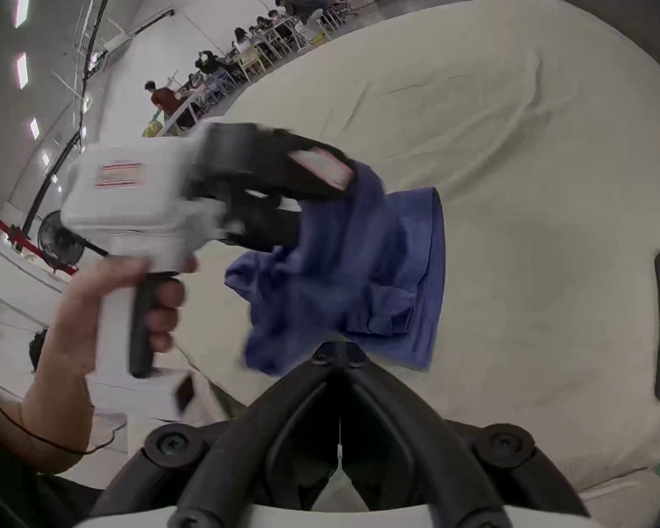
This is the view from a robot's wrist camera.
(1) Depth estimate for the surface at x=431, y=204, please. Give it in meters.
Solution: about 0.250 m
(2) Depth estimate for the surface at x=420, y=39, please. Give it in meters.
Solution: about 0.463 m
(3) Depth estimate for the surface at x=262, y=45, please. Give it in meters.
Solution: about 3.788 m
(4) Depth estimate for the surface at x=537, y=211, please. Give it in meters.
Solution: about 0.194 m
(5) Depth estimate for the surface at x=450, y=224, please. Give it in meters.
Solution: about 0.247 m
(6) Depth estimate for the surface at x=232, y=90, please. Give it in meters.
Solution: about 4.892 m
